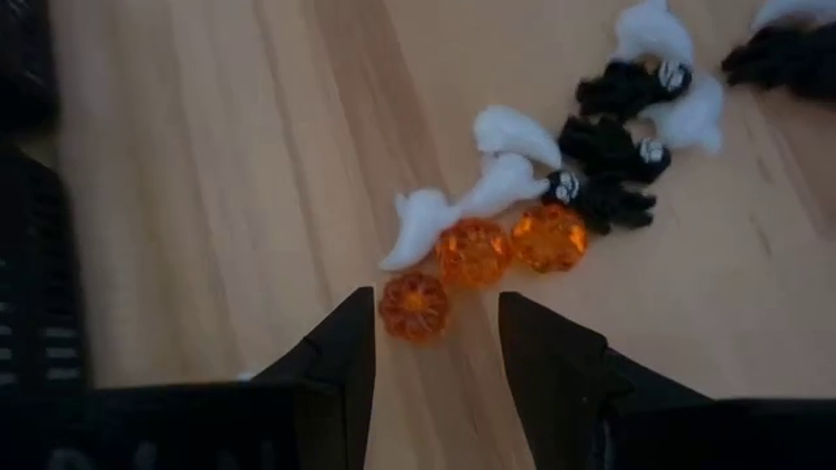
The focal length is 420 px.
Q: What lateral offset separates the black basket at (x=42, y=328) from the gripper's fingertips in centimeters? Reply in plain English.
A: The left-right offset of the black basket at (x=42, y=328) with respect to the end effector is 12.8cm to the left.
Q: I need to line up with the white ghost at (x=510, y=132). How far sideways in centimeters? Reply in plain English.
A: To be in line with the white ghost at (x=510, y=132), the fingertips should slide 1.8cm to the right.
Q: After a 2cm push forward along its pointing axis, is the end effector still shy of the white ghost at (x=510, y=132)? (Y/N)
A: Y
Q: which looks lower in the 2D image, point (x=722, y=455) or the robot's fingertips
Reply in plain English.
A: Point (x=722, y=455) is lower in the 2D image.
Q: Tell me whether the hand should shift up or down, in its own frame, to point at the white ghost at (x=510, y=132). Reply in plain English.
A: In the gripper frame, the vertical direction toward the white ghost at (x=510, y=132) is up.
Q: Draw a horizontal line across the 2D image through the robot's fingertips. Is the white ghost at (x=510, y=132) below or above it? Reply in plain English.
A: In the 2D image, the white ghost at (x=510, y=132) is above the robot's fingertips.
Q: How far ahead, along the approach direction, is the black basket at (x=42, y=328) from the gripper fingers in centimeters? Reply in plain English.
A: Projected onto the approach axis, the distance from the fingertips to the black basket at (x=42, y=328) comes to 1.6cm.
